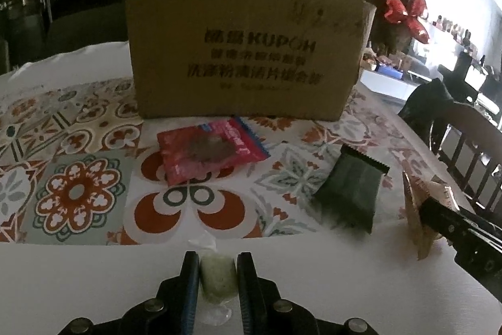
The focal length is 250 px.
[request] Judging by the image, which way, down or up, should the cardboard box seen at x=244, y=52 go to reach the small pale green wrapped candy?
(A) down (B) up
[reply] A
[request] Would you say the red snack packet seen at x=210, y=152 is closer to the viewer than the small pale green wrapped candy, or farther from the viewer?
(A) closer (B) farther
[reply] B
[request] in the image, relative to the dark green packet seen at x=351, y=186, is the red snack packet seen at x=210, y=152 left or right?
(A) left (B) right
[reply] A
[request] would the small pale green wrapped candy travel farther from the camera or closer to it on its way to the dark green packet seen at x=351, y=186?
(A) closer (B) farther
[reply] B
